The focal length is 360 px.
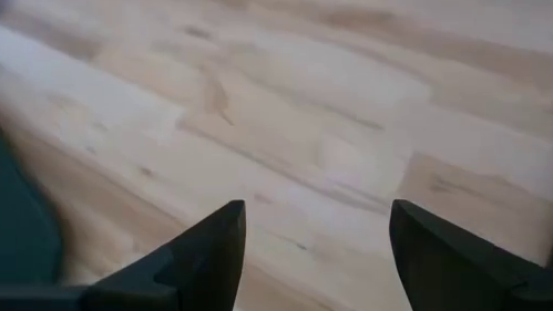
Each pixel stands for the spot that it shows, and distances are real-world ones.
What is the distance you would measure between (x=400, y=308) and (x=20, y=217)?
1.219ft

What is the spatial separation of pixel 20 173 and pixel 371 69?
367 millimetres

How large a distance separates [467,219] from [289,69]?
0.662 ft

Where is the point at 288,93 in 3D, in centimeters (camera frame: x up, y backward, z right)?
(5.8, -33.8, 1.2)

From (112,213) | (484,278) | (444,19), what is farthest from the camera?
(112,213)

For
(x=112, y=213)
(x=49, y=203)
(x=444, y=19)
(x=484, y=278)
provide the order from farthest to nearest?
(x=49, y=203), (x=112, y=213), (x=444, y=19), (x=484, y=278)

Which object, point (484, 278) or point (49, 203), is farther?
point (49, 203)

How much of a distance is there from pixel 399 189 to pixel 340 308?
101 millimetres

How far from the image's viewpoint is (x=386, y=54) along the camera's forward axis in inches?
12.76

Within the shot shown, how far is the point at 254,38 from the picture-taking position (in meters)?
0.371

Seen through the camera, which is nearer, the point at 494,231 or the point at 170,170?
the point at 494,231

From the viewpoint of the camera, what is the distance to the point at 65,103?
412 mm

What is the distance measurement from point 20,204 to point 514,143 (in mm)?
464

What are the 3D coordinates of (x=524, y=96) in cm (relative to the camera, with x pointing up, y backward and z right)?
(4.7, -27.8, 19.8)

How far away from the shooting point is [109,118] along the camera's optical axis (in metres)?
0.387

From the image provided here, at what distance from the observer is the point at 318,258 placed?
28.0cm

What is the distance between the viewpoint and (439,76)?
303 mm

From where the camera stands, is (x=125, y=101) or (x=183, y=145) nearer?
(x=183, y=145)

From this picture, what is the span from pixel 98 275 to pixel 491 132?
0.358 m

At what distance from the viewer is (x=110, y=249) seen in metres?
0.333

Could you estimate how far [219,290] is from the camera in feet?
0.268

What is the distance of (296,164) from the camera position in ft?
1.023

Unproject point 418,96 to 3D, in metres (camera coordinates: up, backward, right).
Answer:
(0.050, -0.303, 0.121)
